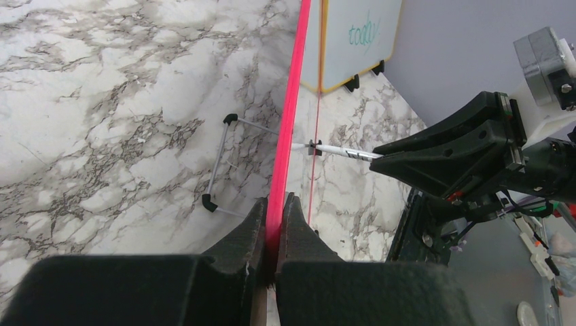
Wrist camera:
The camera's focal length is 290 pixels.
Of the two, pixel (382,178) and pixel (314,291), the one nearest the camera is pixel (314,291).
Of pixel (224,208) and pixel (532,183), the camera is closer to pixel (532,183).
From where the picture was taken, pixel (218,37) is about 50 centimeters away.
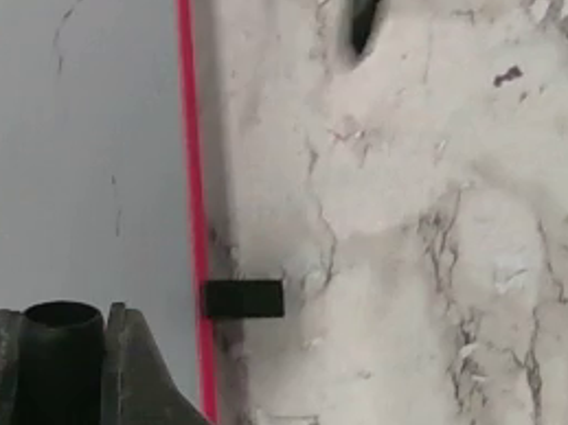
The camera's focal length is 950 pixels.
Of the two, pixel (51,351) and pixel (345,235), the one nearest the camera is pixel (51,351).
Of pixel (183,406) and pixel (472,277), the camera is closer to pixel (183,406).
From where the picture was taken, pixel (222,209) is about 35 centimeters away.
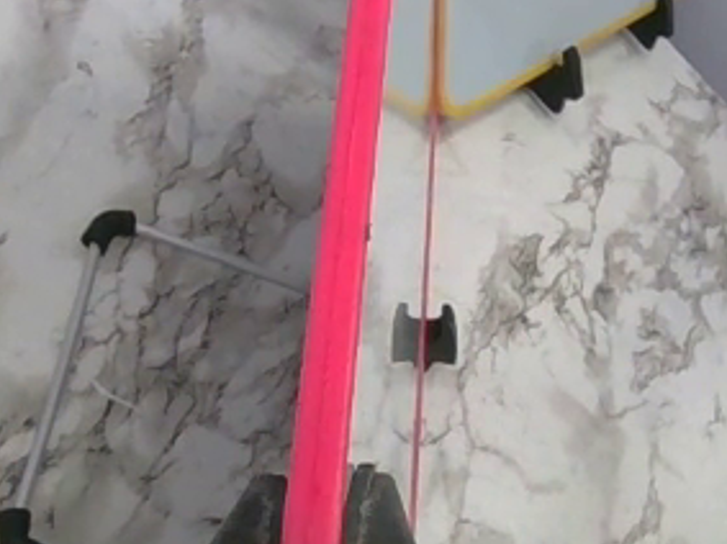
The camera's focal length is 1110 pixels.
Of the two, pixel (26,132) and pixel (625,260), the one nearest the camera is pixel (26,132).
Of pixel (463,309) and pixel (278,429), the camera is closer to pixel (278,429).
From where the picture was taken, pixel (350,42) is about 16 centimeters away.
